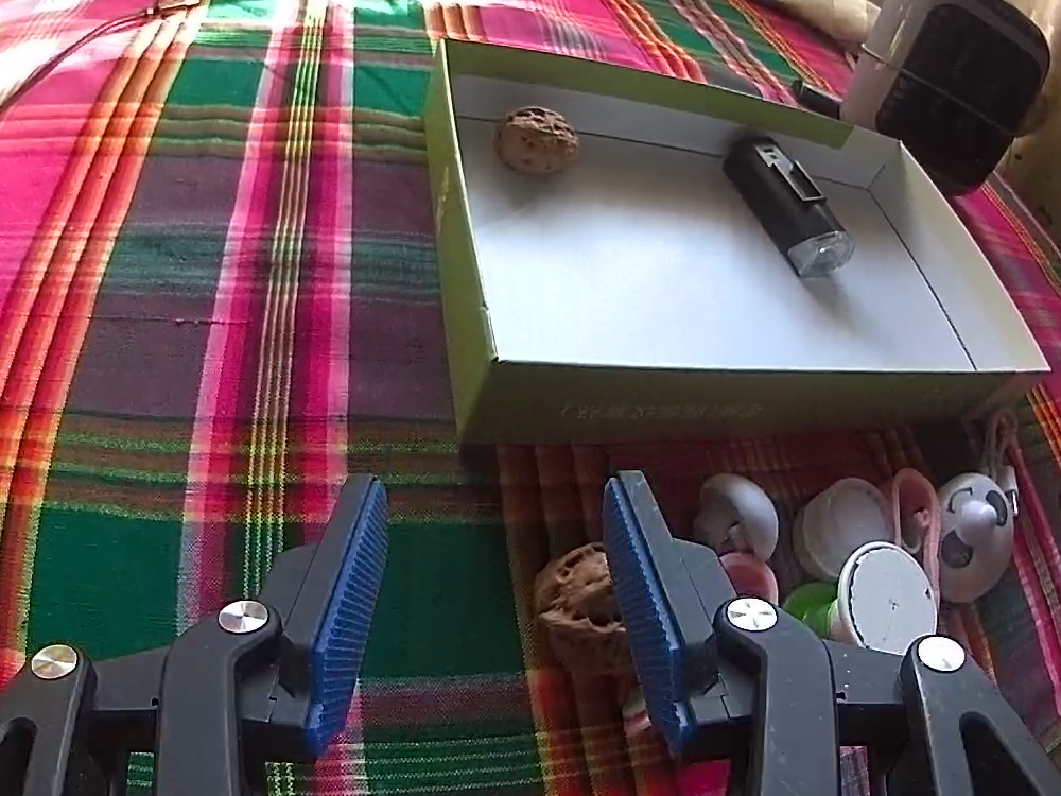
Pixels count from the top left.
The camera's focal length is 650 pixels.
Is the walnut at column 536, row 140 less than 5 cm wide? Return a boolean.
true
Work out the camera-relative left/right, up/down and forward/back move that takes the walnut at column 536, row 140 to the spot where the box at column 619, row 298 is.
2.6 cm to the right, then 5.5 cm down, then 1.1 cm back
